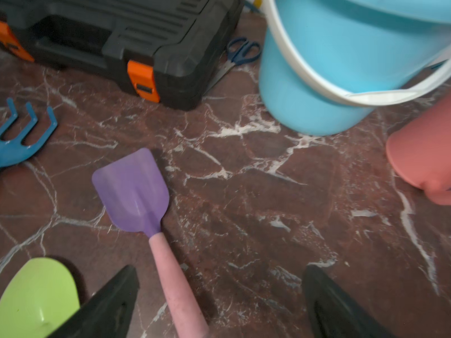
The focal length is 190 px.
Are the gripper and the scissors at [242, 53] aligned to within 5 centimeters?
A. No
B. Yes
A.
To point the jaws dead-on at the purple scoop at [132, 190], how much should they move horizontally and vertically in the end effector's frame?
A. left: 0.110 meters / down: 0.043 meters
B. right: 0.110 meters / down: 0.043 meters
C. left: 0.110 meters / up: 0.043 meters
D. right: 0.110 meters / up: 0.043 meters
A.
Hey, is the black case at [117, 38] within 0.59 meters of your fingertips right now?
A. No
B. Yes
B.
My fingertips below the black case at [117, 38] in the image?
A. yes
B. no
A.
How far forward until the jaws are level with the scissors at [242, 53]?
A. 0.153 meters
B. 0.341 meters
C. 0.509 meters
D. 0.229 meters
B.
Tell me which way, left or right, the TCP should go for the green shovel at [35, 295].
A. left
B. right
A.
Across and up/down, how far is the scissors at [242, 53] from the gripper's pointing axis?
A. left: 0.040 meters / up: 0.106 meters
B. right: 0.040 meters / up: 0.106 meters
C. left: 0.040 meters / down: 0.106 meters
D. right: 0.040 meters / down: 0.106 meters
B.
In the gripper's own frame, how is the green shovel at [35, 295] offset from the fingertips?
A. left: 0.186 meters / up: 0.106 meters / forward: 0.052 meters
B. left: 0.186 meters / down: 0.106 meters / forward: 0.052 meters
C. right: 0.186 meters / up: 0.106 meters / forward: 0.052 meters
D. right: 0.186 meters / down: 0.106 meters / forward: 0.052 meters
B.
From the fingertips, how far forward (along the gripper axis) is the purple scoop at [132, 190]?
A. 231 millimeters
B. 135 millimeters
B.
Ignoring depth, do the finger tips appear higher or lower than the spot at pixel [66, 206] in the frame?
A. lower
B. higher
A.
